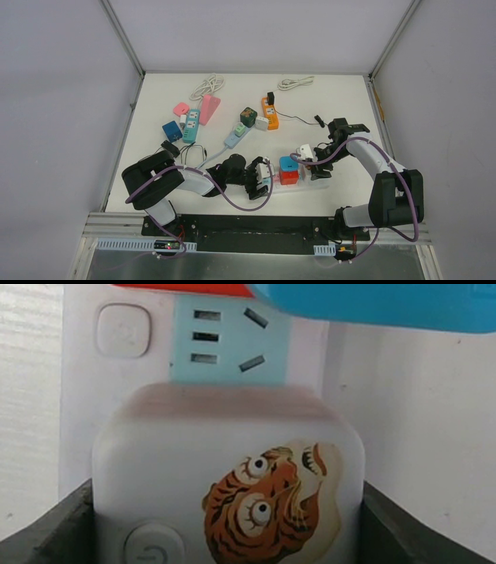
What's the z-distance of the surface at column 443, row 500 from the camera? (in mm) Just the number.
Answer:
213
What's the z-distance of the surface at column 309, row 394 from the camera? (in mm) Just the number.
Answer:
153
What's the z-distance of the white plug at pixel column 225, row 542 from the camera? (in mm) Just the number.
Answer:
118
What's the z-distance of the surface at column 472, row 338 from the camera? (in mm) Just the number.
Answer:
202
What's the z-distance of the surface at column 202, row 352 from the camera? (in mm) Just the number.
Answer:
161
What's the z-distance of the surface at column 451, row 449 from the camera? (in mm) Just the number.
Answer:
210
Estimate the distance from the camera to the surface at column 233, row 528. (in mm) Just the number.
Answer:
118
